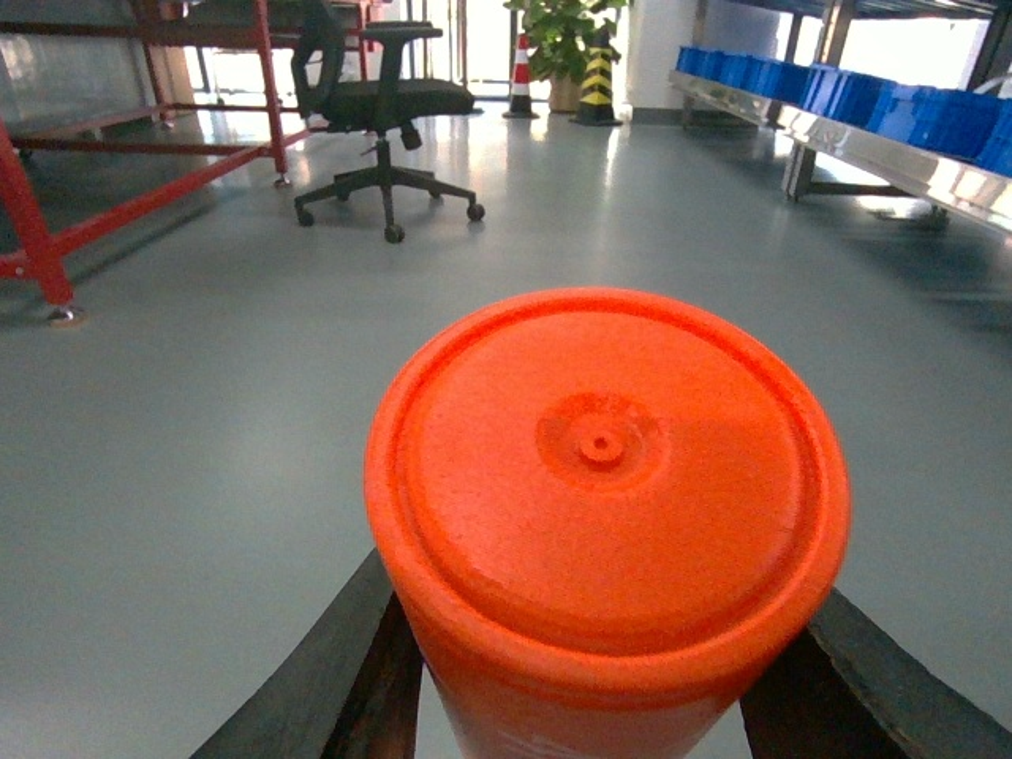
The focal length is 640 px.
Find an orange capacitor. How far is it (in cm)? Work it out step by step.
Location: (611, 489)
Edge pixels: (369, 523), (849, 523)
Apparent size = 849 − 369 = 480 px
Real size ≈ 4.7 cm
Distance from the camera = focal length × real size / apparent size = 640 × 4.7 / 480 = 6.3 cm
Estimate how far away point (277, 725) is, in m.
0.06
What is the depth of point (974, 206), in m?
1.38
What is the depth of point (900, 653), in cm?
7.0
